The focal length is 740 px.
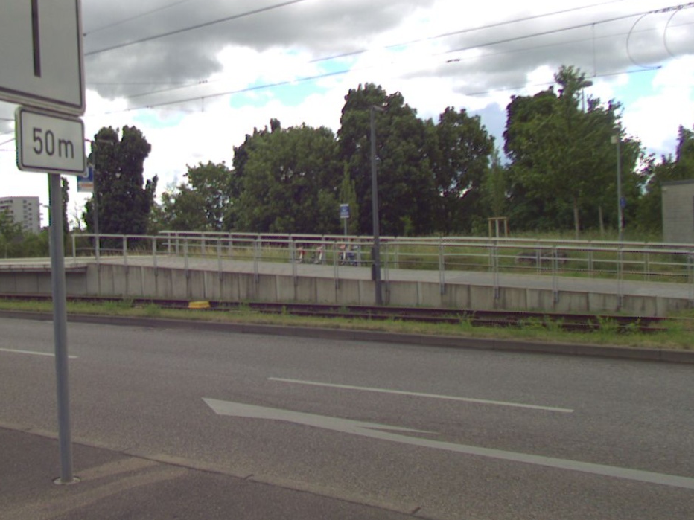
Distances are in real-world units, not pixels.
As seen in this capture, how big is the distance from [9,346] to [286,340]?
4266mm

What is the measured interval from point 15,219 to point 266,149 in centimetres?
1803

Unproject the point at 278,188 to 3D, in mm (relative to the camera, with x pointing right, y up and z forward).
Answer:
(-3969, 4019, 42913)

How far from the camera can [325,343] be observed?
434 inches

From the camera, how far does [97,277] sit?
2274 centimetres

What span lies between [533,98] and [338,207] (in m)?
14.5

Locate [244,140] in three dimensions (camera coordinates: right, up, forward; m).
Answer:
(-7.01, 7.98, 50.65)

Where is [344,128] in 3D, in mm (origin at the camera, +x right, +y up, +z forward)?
(-213, 7498, 44217)

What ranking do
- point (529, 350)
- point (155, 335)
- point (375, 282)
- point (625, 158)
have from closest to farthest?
1. point (529, 350)
2. point (155, 335)
3. point (375, 282)
4. point (625, 158)

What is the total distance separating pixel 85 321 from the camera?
45.5 ft

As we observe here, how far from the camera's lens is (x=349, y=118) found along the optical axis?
44.0 m

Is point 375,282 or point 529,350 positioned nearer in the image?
point 529,350

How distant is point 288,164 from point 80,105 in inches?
1575

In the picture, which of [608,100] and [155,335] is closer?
[155,335]

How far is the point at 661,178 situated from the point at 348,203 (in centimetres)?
1490

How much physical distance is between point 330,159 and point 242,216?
248 inches

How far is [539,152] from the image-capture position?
1377 inches

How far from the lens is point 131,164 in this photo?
55.4m

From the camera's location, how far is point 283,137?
4397 cm

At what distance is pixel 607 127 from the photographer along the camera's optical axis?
32235mm

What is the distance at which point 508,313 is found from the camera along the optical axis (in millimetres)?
16043

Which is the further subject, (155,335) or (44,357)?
(155,335)

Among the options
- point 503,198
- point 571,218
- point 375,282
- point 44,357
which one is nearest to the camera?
point 44,357
